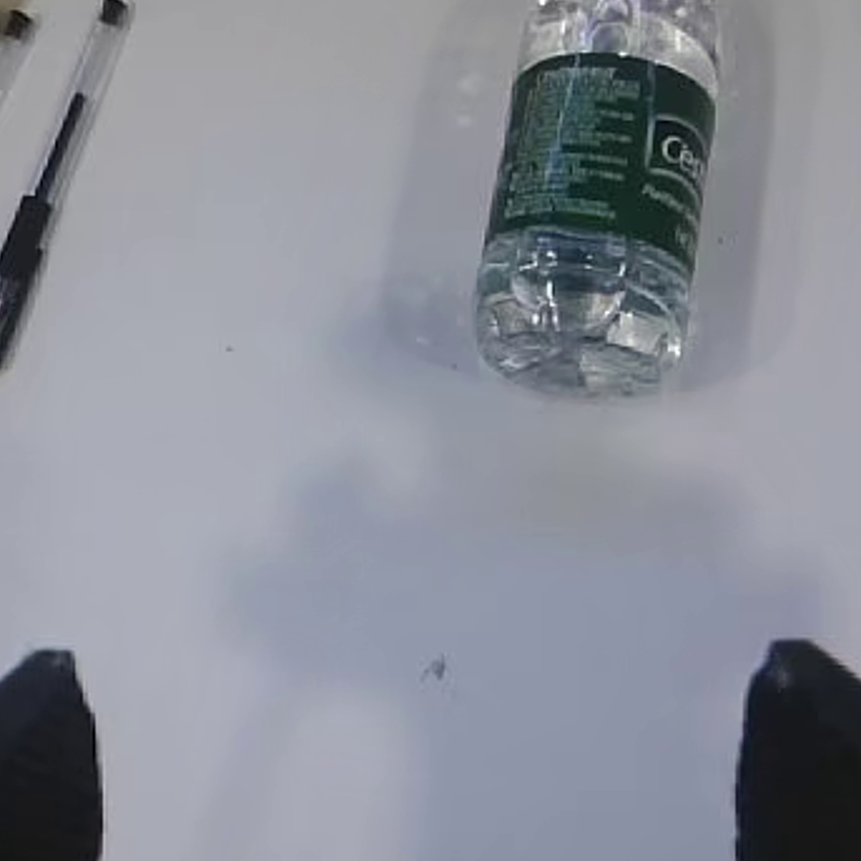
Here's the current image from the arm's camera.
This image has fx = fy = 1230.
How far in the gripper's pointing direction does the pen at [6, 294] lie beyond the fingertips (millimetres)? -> approximately 310 mm
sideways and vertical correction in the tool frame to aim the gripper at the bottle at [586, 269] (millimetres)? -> right 51 mm; down 25 mm
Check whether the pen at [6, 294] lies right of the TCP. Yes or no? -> no
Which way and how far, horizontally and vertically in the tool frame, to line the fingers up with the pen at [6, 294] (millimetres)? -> left 133 mm; down 62 mm
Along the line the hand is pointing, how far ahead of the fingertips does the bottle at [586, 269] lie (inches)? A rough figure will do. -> approximately 8 in
